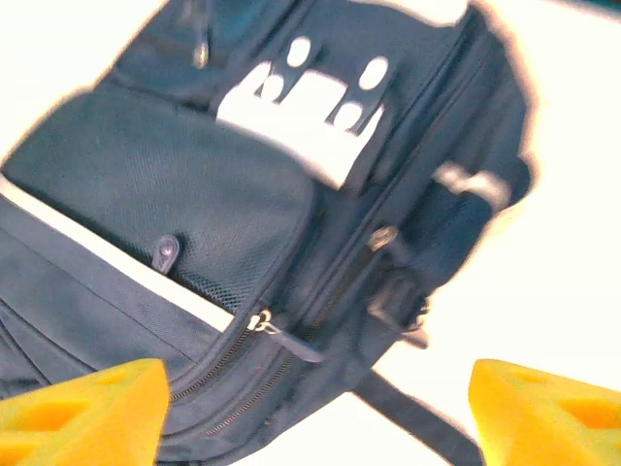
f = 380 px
### Please tell me the depth of the surface at (587,192) as seen from the camera.
Options: 12.4 in | 1.5 in | 3.0 in | 6.1 in
12.4 in

### Tell me how far it is between the surface at (247,215) and the surface at (559,387).
Options: 3.0 in | 6.2 in
6.2 in

### Is the surface at (559,387) in front of the surface at (592,249), as seen from the camera?
Options: No | Yes
Yes

### the surface at (24,80) or the surface at (504,319) nearer to camera
Options: the surface at (504,319) | the surface at (24,80)
the surface at (504,319)

### Depth estimate for the surface at (480,255), please.
Options: 6.7 in | 12.1 in
12.1 in

### From the camera, how far is the surface at (247,215)?
Options: 7.9 in | 17.2 in
7.9 in

### how far between the surface at (587,192) and the surface at (504,319)
Options: 9.0 in | 5.2 in | 15.4 in | 3.0 in
5.2 in

